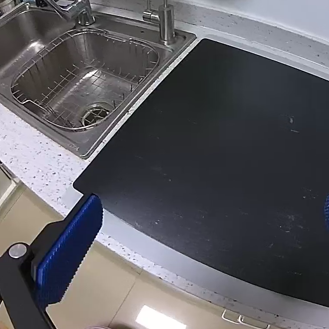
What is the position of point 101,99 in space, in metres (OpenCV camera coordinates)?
(-0.177, -0.171, 0.707)

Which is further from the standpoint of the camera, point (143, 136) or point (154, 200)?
point (143, 136)

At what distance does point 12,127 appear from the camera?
466 mm

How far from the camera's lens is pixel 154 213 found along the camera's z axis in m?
0.363

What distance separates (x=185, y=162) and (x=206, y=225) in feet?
0.341

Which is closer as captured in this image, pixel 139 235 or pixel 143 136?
pixel 139 235

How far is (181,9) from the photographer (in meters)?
0.593

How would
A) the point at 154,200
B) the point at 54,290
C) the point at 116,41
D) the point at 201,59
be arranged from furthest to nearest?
the point at 116,41 → the point at 201,59 → the point at 154,200 → the point at 54,290

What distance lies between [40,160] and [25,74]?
11.92 inches

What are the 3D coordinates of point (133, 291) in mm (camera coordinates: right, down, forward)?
(-151, 543, 1053)

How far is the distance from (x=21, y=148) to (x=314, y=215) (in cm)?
49.4

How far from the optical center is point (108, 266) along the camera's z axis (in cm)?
111.4

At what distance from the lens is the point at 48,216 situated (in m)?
1.253

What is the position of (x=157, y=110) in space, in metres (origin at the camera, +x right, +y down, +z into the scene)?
(-0.012, -0.093, 0.461)

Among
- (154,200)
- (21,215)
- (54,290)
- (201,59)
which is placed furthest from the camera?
(21,215)

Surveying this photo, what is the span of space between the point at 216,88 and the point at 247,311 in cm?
38.3

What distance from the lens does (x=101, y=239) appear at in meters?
0.349

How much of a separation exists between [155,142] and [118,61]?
1.144 feet

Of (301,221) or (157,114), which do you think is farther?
(157,114)

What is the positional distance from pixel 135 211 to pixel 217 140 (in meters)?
0.170

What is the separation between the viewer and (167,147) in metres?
0.417

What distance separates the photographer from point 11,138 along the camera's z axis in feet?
1.483

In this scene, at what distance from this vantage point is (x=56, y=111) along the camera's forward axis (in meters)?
0.683
